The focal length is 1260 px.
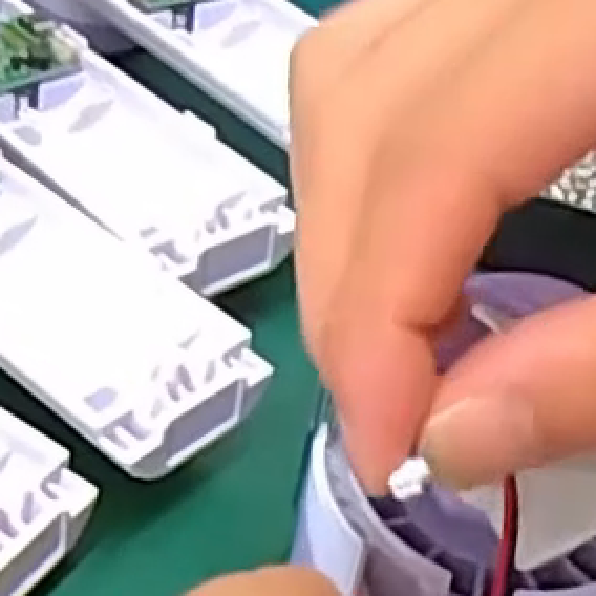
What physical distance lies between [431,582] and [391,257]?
0.203ft

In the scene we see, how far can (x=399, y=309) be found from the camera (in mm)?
164

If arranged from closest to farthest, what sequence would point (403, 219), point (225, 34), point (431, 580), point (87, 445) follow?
point (403, 219) < point (431, 580) < point (87, 445) < point (225, 34)

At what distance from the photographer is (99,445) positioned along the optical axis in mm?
225

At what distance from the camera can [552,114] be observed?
0.158m

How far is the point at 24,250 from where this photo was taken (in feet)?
0.886

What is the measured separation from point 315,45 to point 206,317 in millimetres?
70

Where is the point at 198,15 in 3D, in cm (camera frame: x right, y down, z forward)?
(-2.8, -7.9, 36.0)

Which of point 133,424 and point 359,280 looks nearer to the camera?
point 359,280

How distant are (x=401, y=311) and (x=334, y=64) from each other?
47 mm

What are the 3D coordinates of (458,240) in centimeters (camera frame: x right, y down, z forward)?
(2.0, -0.7, 16.3)

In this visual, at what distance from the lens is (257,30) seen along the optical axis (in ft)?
1.158

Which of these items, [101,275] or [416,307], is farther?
[101,275]

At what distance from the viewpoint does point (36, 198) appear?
0.277 m

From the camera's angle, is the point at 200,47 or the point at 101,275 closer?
the point at 101,275

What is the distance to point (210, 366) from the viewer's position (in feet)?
0.790

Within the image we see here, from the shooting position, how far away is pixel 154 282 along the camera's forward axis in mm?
260

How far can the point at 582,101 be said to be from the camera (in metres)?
0.157

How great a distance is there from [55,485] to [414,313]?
3.39 inches

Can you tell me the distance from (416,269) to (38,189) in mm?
137

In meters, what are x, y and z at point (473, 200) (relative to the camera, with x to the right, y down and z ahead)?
(0.022, -0.012, 0.162)

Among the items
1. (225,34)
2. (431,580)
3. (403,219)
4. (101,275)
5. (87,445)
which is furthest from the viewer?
(225,34)
